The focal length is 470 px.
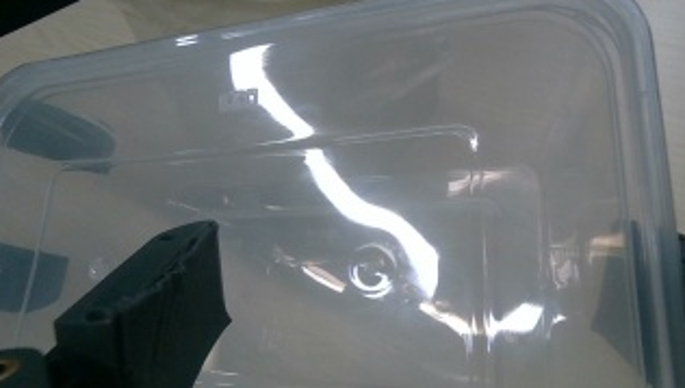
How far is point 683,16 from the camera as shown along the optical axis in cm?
39.8

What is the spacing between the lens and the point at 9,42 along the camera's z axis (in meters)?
0.521

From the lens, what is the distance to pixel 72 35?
515 mm

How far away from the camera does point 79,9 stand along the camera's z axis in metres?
0.564

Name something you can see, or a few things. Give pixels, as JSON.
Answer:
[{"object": "lid", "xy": [343, 252]}]

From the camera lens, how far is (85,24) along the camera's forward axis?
0.529m

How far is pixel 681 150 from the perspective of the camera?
0.286 m

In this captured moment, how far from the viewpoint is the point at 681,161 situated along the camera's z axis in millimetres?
280

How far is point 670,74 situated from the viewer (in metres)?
0.342
